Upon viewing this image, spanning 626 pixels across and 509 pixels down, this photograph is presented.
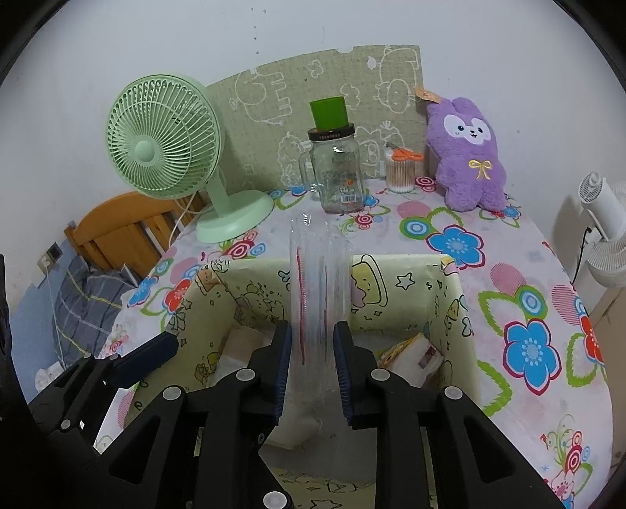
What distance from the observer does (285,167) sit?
1.621 feet

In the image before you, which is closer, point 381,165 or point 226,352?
point 226,352

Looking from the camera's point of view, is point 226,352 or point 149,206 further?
point 149,206

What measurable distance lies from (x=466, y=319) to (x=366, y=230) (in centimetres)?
25.3

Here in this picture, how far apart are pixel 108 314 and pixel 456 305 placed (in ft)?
3.150

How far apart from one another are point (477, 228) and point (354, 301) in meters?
0.259

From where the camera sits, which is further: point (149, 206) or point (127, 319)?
point (149, 206)

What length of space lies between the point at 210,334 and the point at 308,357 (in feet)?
0.326

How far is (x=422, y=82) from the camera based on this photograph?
1.029 ft

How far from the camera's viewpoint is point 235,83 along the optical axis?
1.201 feet

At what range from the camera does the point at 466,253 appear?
26.6 cm

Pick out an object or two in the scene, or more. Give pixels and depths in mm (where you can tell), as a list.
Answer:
- clear zip-top plastic bag [319, 282]
- cotton swab tub [400, 172]: 380 mm
- purple plush rabbit [468, 157]: 290 mm
- green desk fan [168, 145]: 255 mm
- yellow cartoon-print box [411, 290]: 160 mm

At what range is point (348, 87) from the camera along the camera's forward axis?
0.354m

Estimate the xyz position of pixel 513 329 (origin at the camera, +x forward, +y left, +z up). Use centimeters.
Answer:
(17.5, -20.7, -6.3)

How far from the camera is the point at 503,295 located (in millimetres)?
207

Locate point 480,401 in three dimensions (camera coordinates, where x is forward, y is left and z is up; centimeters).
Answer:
(7.5, -7.5, -5.8)

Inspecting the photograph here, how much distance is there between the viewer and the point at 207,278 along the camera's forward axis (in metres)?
0.188

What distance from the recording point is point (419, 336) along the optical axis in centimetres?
12.2
